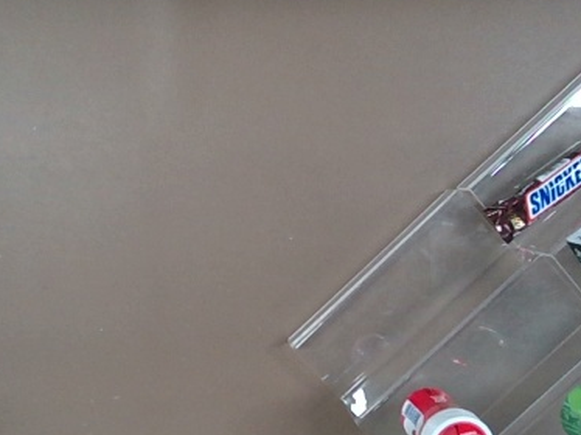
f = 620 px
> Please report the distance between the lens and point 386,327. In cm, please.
about 62 centimeters
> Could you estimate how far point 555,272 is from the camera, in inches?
about 24 inches
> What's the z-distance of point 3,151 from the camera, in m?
about 0.59 meters
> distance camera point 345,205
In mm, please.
about 618 millimeters
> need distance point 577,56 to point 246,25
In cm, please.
about 32 centimeters
